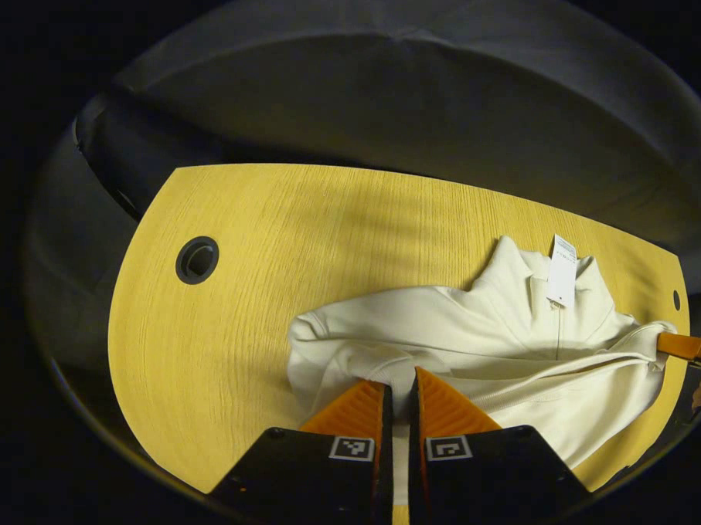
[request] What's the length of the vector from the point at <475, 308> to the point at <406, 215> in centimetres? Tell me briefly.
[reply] ~13.1 centimetres
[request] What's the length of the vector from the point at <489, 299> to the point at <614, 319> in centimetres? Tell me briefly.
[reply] ~20.7 centimetres
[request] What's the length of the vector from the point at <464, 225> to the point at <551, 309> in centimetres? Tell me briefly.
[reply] ~14.3 centimetres
